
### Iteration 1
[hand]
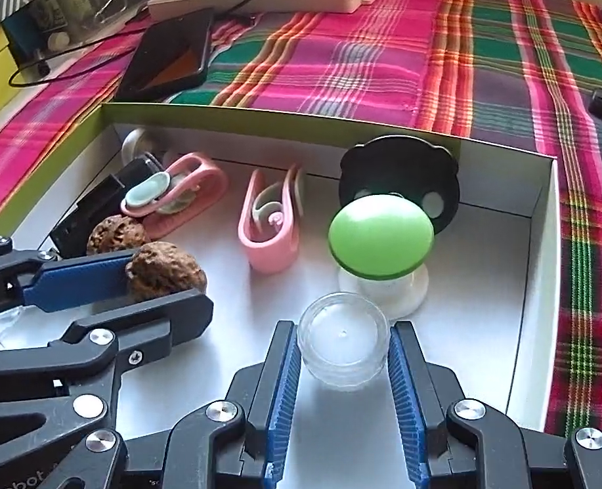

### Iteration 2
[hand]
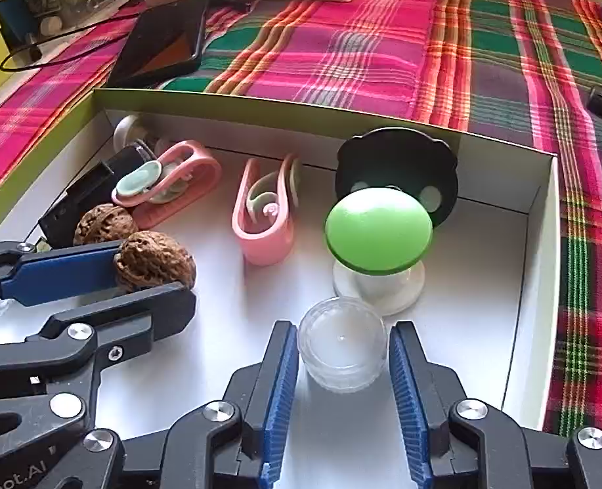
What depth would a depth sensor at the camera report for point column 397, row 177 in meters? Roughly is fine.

0.14 m

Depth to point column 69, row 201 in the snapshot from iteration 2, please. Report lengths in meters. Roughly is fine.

0.17 m

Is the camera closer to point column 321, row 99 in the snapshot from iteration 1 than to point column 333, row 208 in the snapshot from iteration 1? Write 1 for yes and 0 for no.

0

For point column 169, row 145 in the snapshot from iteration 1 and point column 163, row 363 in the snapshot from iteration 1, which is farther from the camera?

Point column 169, row 145 in the snapshot from iteration 1

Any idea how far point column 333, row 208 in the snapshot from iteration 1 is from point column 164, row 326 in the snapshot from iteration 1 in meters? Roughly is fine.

0.09 m

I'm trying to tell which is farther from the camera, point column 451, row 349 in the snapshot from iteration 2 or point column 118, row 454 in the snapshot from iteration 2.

Point column 451, row 349 in the snapshot from iteration 2

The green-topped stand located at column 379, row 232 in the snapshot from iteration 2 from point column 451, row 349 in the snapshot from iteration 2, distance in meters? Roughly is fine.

0.05 m

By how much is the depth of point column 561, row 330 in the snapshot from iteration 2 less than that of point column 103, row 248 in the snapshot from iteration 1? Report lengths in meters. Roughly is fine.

0.03 m

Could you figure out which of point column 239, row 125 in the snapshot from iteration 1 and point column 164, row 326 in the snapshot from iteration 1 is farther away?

Point column 239, row 125 in the snapshot from iteration 1

